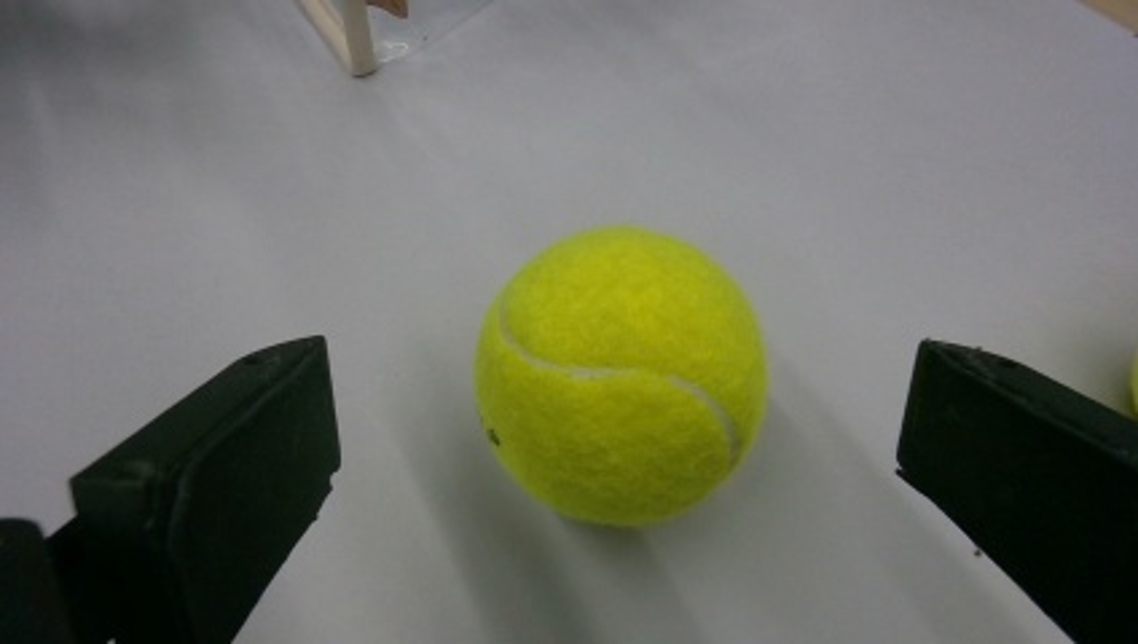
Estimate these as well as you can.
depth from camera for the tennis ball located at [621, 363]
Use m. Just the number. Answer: 0.106
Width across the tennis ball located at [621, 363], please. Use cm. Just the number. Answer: 6.1
